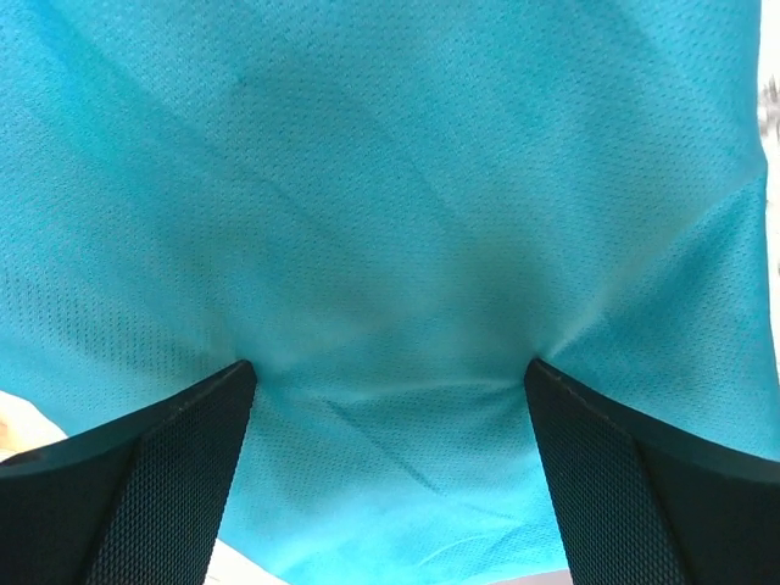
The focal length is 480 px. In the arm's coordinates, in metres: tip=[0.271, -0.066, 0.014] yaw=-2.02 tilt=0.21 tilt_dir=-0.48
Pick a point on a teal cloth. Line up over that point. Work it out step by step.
Teal cloth: pixel (385, 201)
Going straight down, the gripper lands at: (386, 359)
Offset right in the picture ≈ 0.000 m
Offset up in the picture ≈ 0.058 m
Picture right, in the arm's axes = (cos(yaw), sin(yaw)) = (cos(-2.02), sin(-2.02)) = (-0.434, -0.901)
Picture up, in the arm's axes = (-sin(yaw), cos(yaw)) = (0.901, -0.434)
Move = offset right × picture right + offset up × picture up = 0.000 × (-0.434, -0.901) + 0.058 × (0.901, -0.434) = (0.052, -0.025) m
New position = tip + move = (0.271, -0.066) + (0.052, -0.025) = (0.323, -0.091) m
Length of the move = √(0.052² + (-0.025)²) = 0.058 m
Lined up to begin with (within 0.02 m)? 0.058 ≥ 0.02, so no
